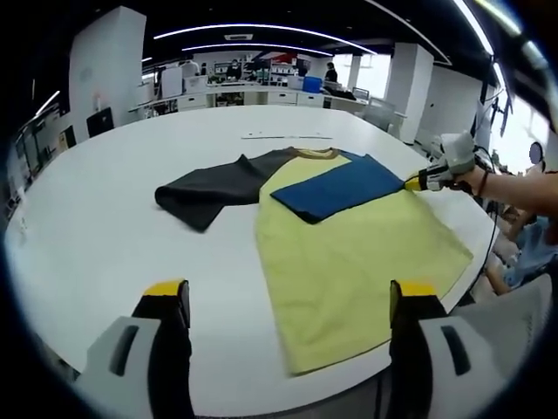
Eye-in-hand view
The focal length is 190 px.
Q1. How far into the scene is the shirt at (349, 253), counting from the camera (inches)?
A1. 8.7 inches

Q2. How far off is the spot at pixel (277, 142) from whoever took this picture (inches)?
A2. 19.4 inches

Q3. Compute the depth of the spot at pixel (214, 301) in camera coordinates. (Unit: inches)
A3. 6.2 inches

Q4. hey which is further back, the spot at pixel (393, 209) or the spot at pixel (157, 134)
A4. the spot at pixel (157, 134)

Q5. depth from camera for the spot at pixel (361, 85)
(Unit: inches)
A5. 187.5 inches

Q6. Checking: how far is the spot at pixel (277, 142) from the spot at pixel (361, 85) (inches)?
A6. 244.0 inches

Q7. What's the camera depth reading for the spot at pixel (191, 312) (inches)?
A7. 5.6 inches

